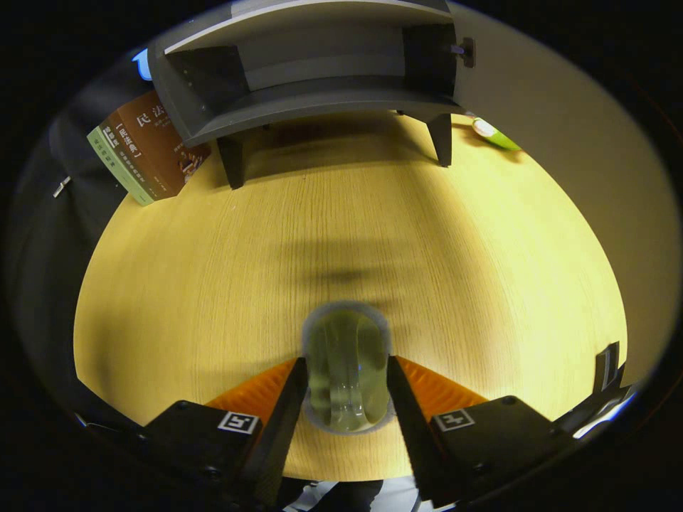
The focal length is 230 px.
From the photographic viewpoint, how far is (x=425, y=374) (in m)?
0.112

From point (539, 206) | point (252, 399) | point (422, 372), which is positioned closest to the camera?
point (252, 399)

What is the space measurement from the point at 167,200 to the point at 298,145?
259 mm

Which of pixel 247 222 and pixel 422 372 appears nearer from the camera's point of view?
pixel 422 372

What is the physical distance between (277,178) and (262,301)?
0.649 ft

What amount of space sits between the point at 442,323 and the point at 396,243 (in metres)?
0.102

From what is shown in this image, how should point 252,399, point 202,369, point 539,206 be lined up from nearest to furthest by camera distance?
point 252,399 → point 202,369 → point 539,206

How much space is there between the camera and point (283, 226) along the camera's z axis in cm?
25.7

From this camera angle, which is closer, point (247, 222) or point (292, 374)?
point (292, 374)

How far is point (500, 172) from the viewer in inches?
11.47

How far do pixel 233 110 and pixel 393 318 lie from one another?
363mm

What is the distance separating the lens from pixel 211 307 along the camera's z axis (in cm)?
21.3

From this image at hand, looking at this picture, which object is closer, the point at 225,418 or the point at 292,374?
the point at 225,418

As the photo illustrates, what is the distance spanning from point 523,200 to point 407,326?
281mm

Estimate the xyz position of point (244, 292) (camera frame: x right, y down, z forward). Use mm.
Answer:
(-98, 42, 219)

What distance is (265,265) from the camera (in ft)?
0.763

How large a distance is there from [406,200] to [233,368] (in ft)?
0.922

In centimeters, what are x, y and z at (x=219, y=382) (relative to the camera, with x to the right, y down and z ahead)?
(-12.1, 14.0, 17.2)

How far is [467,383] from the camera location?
15.5 centimetres

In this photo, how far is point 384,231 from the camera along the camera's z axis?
0.798 ft

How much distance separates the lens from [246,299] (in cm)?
21.5

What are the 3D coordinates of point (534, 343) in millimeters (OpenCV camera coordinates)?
(201, 101, 163)

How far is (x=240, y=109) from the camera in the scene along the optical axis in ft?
0.764
